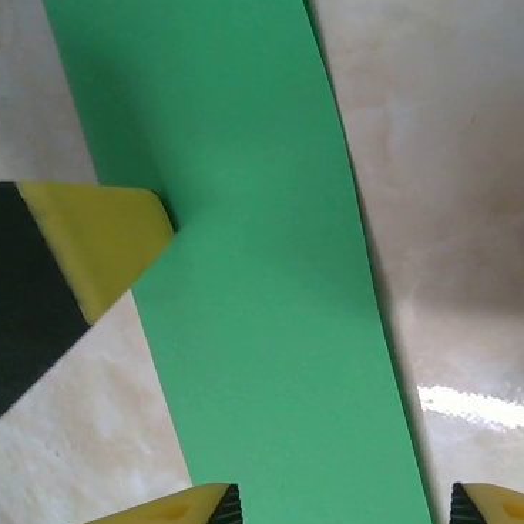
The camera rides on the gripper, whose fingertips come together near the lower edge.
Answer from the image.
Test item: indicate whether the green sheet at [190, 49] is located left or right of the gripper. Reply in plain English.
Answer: The side of the gripper that the green sheet at [190, 49] is on is the left.
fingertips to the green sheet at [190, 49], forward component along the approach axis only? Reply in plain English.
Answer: Projected onto the approach axis, the distance from the fingertips to the green sheet at [190, 49] comes to 7.9cm.
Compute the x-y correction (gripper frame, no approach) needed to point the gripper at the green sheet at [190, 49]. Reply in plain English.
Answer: The in-plane displacement from the gripper axis to the green sheet at [190, 49] amounts to 3.7cm left and 6.8cm up.
